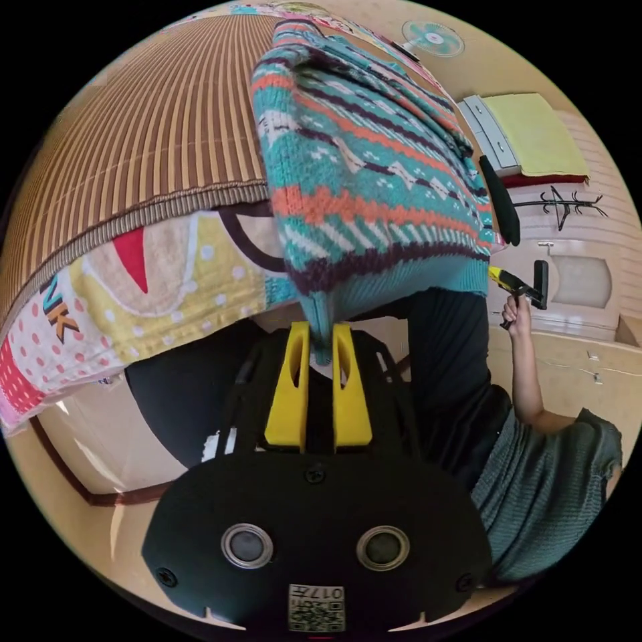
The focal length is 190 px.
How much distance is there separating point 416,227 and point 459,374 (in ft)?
1.366

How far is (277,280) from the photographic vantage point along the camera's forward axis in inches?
5.47

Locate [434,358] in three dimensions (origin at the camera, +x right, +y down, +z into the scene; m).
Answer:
(0.300, 0.086, 0.456)

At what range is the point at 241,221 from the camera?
10.4cm

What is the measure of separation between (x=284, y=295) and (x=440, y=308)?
47.1cm

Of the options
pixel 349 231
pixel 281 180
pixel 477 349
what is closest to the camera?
pixel 281 180

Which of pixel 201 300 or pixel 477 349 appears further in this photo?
pixel 477 349

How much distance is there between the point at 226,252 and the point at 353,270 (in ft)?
0.320

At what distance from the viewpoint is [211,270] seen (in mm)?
107

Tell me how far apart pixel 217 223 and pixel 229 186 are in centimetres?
2.6

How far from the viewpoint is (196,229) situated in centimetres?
9.1

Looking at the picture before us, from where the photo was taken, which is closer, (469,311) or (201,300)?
(201,300)

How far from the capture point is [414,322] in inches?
20.15

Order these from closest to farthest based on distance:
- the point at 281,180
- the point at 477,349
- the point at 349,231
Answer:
the point at 281,180 → the point at 349,231 → the point at 477,349

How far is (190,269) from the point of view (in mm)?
99

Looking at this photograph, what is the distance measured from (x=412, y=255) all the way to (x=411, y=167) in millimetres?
121

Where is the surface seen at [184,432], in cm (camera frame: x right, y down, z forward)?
(-12.7, 9.6, 12.8)

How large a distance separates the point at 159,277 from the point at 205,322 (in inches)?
1.88

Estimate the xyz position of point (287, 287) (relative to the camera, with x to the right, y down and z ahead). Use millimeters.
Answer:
(-29, -32, 147)

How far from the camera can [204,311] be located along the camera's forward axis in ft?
0.391

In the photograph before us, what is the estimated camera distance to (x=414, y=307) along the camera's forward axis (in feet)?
1.665

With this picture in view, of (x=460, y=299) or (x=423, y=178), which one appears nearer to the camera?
(x=423, y=178)

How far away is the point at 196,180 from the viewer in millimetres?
80
